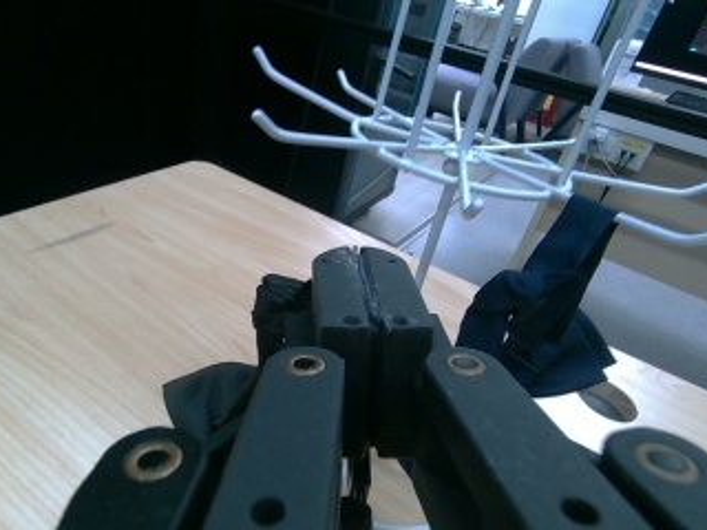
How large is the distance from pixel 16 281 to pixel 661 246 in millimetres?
1478

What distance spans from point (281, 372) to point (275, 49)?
138.2 centimetres

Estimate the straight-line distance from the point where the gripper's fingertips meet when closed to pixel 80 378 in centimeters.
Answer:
27.8

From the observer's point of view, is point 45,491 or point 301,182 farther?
point 301,182

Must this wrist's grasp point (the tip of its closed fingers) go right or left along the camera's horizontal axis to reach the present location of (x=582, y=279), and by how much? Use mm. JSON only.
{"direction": "right", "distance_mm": 85}

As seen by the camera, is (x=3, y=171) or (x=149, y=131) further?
(x=149, y=131)

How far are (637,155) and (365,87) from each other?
756 mm

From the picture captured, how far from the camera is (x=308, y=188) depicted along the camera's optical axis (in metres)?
1.623

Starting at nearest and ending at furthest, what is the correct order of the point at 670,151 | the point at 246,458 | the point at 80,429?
the point at 246,458 → the point at 80,429 → the point at 670,151

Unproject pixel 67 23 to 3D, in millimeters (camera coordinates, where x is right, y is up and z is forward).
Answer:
(-608, 515, 969)

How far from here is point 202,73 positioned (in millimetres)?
1372

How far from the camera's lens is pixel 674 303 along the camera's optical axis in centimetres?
198.9

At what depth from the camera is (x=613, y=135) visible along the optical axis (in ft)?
4.245

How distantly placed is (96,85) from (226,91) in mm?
396

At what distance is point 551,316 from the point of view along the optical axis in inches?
7.90

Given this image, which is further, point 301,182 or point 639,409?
point 301,182

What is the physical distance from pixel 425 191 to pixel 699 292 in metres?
1.296

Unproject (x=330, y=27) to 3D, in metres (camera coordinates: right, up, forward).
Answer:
(-0.060, 0.595, 1.196)

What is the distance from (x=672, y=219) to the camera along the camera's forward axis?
1.314 metres

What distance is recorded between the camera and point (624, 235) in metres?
1.384

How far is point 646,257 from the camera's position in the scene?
1.380m

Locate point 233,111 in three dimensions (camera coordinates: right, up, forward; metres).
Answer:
(-0.366, 0.465, 1.427)

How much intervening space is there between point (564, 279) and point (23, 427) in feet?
0.996

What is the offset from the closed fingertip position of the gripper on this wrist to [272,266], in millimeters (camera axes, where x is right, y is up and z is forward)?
(-80, 5, 356)

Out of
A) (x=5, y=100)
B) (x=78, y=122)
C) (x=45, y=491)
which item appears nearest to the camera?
(x=45, y=491)

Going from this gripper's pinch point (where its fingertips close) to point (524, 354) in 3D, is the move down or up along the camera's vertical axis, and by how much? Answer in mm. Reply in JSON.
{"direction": "down", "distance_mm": 33}

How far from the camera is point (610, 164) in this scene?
4.354 feet
